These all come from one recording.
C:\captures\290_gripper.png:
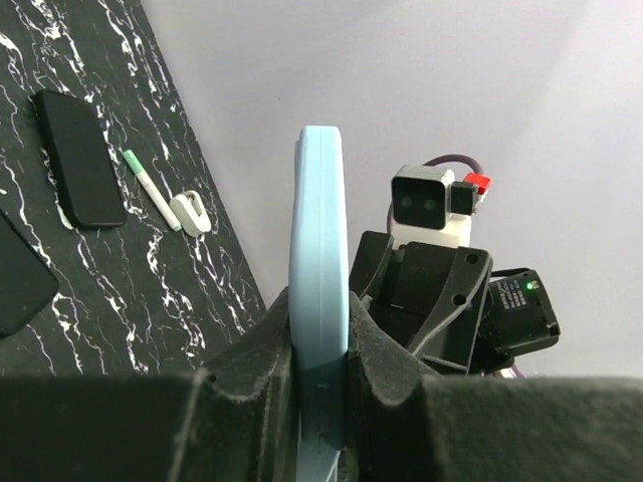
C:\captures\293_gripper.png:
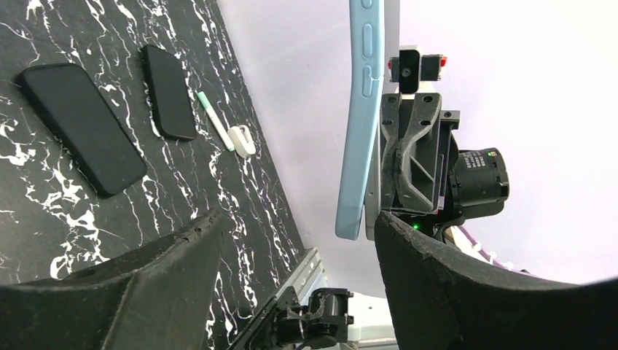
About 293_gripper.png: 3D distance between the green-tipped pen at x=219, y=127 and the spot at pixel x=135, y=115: 18 cm
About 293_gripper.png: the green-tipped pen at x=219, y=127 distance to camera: 60 cm
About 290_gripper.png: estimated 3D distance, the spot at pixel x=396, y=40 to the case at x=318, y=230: 68 cm
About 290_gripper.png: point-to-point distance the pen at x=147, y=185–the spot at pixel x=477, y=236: 52 cm
